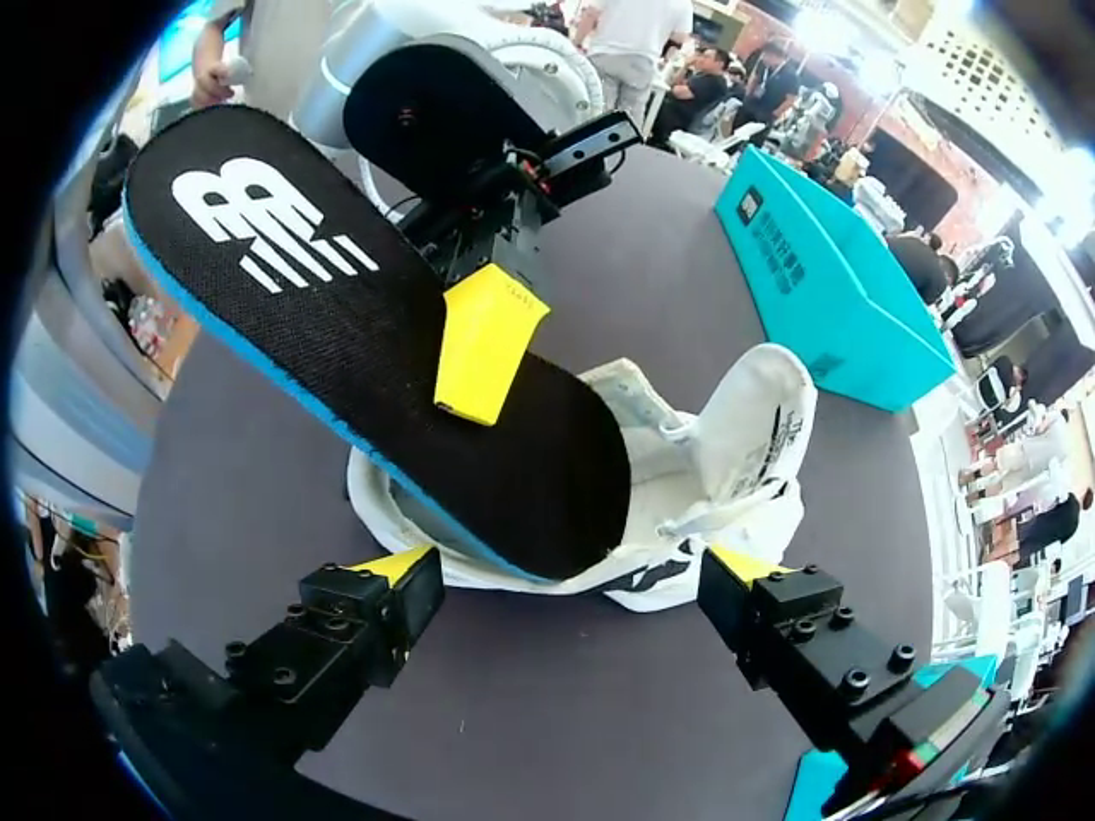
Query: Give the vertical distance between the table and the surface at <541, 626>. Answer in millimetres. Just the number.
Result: 0
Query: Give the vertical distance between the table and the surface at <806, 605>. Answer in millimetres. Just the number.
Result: 176
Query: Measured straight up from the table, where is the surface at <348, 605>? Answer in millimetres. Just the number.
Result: 158
